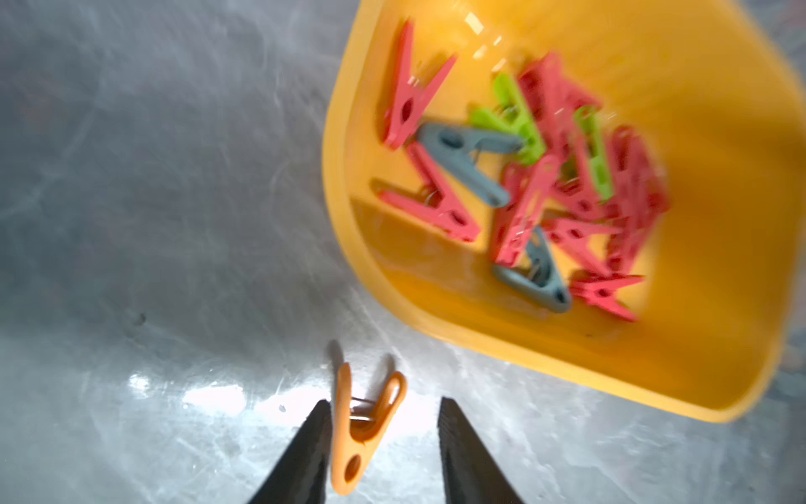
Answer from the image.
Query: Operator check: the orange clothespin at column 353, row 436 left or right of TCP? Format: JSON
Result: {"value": "left"}
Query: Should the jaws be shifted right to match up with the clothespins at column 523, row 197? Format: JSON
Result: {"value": true}
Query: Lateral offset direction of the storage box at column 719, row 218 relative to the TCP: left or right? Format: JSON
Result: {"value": "right"}
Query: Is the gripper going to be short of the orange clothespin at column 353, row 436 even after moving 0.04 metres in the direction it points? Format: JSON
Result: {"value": false}
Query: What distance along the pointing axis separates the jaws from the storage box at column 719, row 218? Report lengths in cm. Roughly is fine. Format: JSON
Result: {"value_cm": 9}
